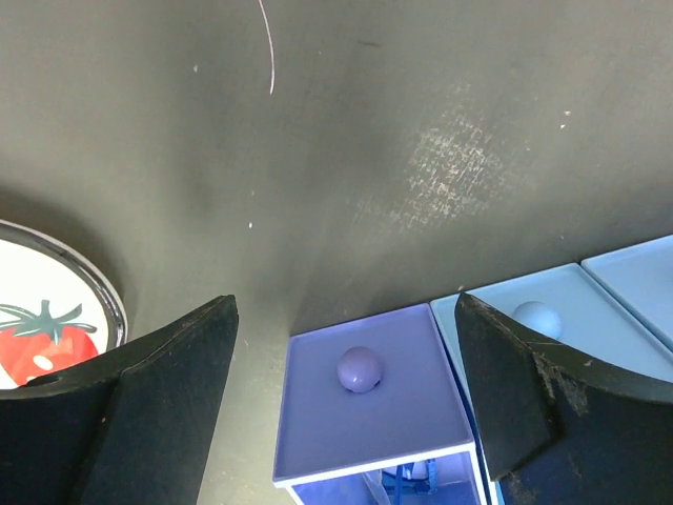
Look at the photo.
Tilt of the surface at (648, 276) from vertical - 0 deg
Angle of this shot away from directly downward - 31 deg
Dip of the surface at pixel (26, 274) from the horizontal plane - 2 deg
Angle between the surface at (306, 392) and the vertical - 0 deg
